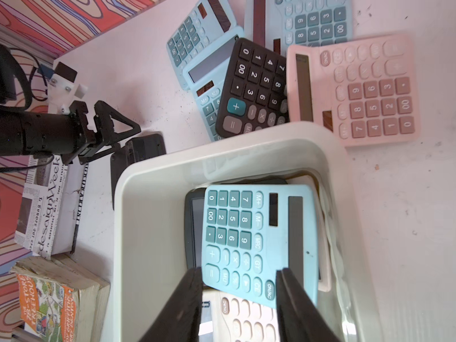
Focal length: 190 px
To line the gripper up with the pink calculator at (x=362, y=91), it needs to move fourteen centimetres right.
Measured against the claw, the black calculator at (x=253, y=89) lies right.
Compared with the fingertips, the blue calculator at (x=253, y=231) sits off to the side by one centimetre right.
